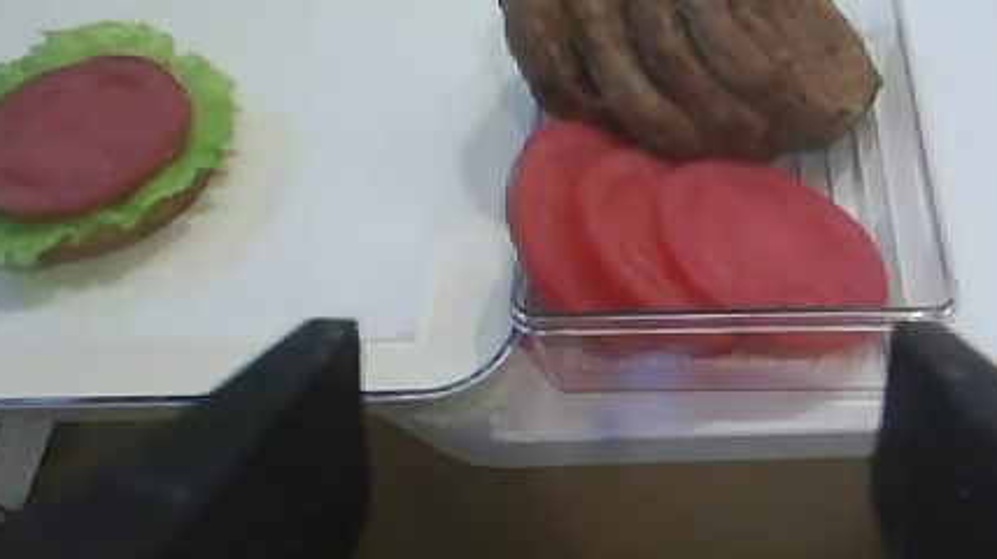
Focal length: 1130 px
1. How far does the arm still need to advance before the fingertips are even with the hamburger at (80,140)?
296 millimeters.
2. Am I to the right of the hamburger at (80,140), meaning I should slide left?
Yes.
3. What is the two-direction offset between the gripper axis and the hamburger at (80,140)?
201 millimeters left, then 78 millimeters down.
